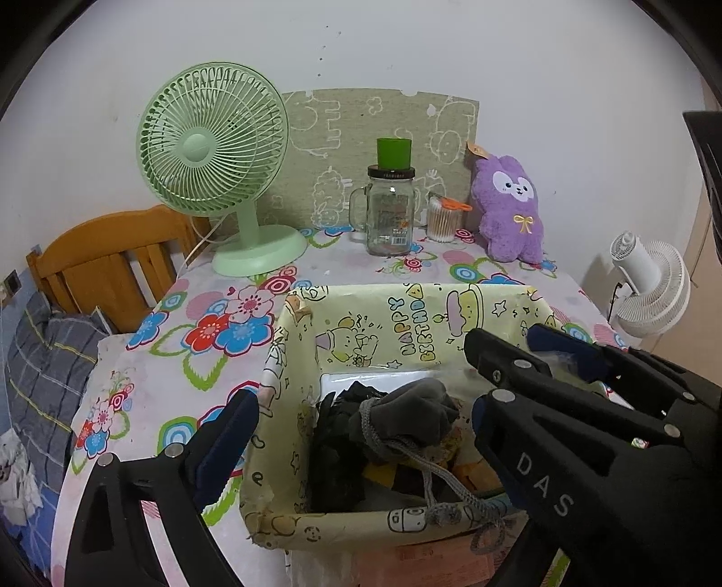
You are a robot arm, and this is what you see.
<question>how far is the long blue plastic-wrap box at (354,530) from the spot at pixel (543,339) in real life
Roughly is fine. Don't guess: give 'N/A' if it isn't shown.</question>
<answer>N/A</answer>
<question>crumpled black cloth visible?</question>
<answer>Yes</answer>
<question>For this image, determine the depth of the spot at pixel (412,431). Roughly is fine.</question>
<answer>About 5 inches</answer>
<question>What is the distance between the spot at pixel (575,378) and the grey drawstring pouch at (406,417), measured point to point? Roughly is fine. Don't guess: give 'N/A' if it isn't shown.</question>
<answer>About 4 inches</answer>
